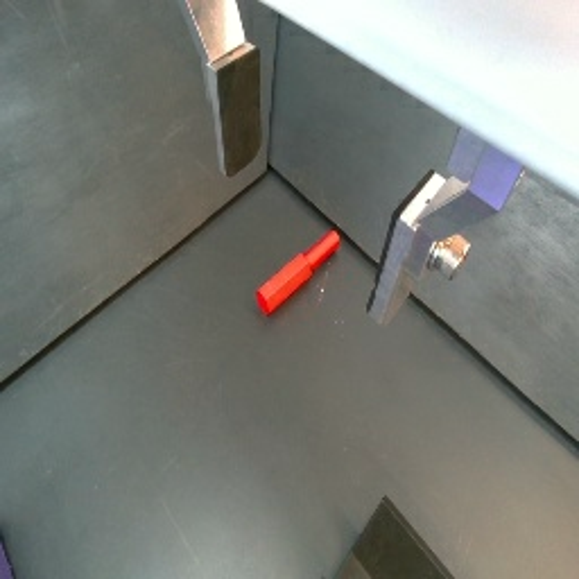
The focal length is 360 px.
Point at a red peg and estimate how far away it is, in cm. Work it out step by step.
Location: (295, 274)
Edges: (261, 305), (338, 235)
Apparent span = √((338 − 261)² + (305 − 235)²) = 104 px
Physical span ≈ 10.1 cm
Distance from the camera = focal length × physical span ÷ apparent span = 360 × 10.1 ÷ 104 = 35.0 cm
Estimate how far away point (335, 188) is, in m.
0.394
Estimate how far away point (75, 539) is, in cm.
25.4
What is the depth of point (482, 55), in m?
0.063
